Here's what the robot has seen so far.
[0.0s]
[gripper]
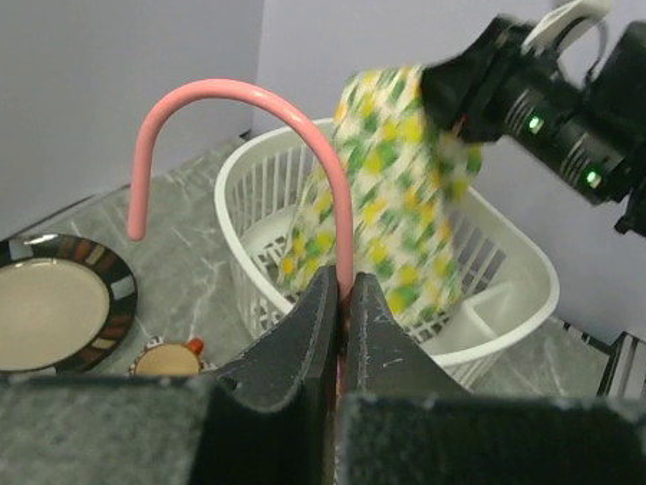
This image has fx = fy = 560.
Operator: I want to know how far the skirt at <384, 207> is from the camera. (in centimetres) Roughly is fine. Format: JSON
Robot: {"result_cm": 53}
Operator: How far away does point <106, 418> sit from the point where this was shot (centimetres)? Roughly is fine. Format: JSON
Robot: {"result_cm": 3}
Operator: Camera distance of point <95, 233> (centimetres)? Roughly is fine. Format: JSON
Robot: {"result_cm": 79}
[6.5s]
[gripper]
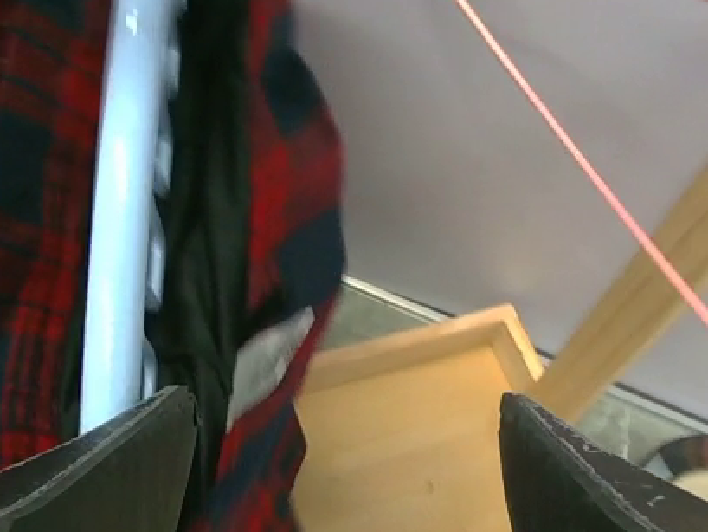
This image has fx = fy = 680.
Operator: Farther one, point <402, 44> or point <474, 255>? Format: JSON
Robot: {"result": "point <474, 255>"}
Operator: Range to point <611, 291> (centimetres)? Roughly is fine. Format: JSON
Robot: {"result_cm": 47}
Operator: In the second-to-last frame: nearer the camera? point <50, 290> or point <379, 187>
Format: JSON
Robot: {"result": "point <379, 187>"}
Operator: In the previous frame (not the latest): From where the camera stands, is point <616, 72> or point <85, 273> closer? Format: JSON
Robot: {"result": "point <616, 72>"}
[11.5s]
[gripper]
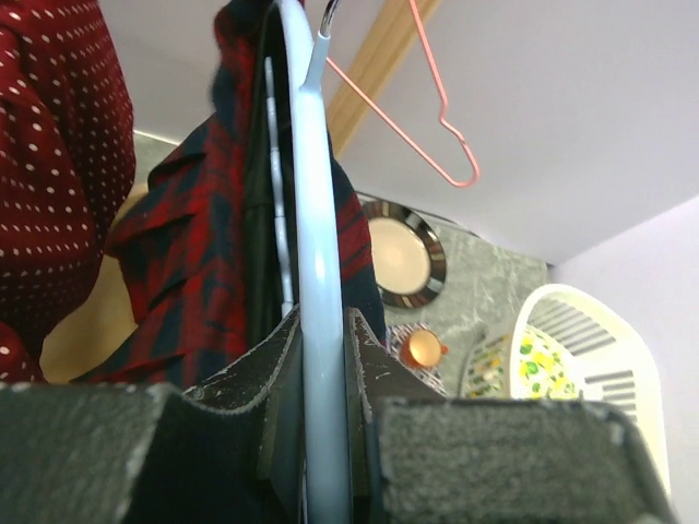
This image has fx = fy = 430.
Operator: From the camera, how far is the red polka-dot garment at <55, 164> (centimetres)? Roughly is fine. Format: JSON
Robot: {"result_cm": 24}
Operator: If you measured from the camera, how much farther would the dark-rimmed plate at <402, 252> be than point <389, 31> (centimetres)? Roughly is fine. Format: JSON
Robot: {"result_cm": 37}
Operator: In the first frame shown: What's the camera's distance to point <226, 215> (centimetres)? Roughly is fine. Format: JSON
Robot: {"result_cm": 62}
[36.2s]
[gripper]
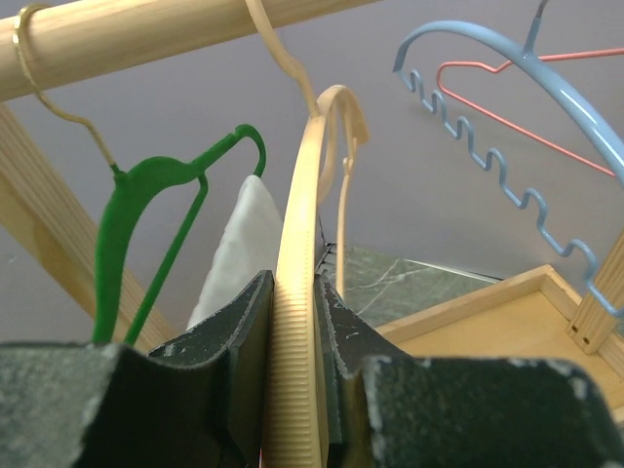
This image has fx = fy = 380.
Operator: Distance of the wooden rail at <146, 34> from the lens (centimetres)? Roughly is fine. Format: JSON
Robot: {"result_cm": 15}
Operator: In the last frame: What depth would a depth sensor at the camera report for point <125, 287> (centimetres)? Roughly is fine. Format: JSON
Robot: {"result_cm": 25}
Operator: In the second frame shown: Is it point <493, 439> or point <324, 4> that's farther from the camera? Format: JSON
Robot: {"result": "point <493, 439>"}
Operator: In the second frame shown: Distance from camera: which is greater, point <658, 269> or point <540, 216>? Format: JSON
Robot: {"result": "point <540, 216>"}
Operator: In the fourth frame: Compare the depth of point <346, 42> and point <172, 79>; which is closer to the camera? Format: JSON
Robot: {"result": "point <172, 79>"}
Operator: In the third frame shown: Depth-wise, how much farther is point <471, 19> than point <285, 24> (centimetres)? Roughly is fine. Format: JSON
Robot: {"result_cm": 35}
